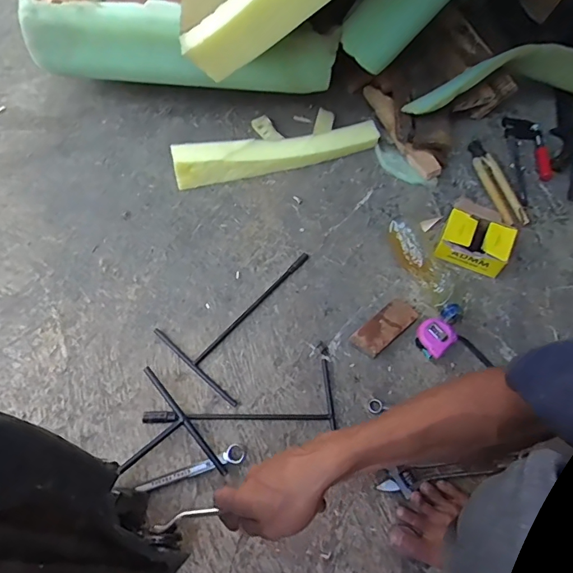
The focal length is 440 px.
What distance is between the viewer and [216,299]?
2.472 feet

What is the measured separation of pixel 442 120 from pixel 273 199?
386 mm

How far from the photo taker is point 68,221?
0.81m

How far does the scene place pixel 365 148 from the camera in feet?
3.04

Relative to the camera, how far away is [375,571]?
580 mm

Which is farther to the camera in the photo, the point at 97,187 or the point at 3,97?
the point at 3,97

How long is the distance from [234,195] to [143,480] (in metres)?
0.53

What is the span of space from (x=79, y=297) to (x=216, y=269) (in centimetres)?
23.2

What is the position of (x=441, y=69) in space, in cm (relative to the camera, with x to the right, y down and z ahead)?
(35.0, -49.1, 99.5)

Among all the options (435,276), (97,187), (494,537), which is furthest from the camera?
(97,187)

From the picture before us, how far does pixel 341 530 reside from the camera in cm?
60.1

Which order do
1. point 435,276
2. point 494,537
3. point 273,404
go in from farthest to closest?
point 435,276, point 273,404, point 494,537

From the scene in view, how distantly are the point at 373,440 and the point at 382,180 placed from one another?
627 mm

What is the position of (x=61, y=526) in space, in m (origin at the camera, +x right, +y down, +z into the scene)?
(-0.172, 0.183, 0.337)

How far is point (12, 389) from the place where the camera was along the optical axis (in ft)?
2.19

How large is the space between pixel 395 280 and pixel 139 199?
508mm

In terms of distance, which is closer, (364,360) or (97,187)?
(364,360)

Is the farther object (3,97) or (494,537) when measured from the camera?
(3,97)

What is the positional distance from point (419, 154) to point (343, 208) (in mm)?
199

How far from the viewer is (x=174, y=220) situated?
83.0cm

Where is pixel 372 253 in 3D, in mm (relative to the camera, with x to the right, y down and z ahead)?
(159, -62, 815)

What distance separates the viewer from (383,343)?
0.71 meters

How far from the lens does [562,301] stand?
787 millimetres
